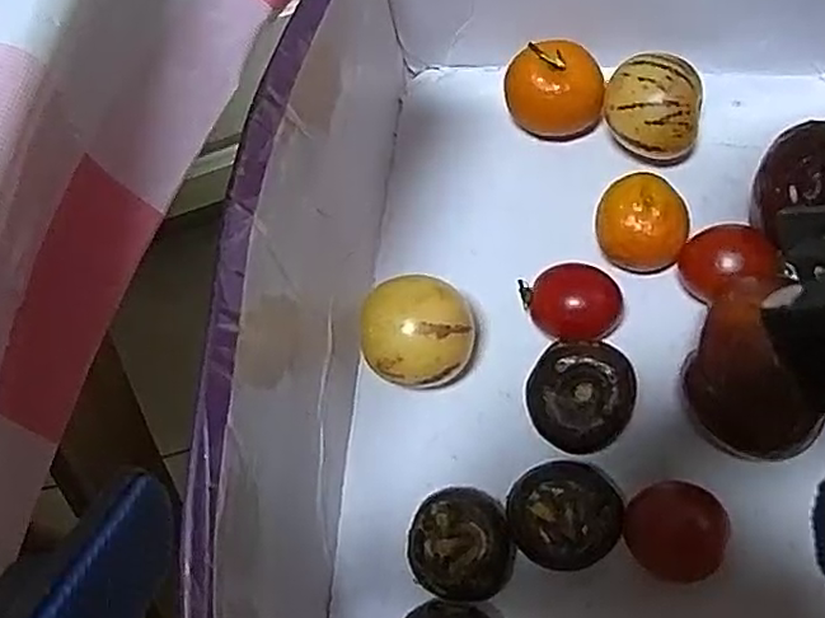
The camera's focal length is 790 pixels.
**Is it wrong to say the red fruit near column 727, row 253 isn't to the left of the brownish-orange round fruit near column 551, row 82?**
no

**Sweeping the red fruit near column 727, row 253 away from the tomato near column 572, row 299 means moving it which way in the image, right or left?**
right

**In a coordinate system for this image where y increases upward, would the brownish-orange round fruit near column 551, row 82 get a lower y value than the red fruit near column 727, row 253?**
no

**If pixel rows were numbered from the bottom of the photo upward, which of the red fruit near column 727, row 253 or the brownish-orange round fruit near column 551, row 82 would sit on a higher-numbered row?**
the brownish-orange round fruit

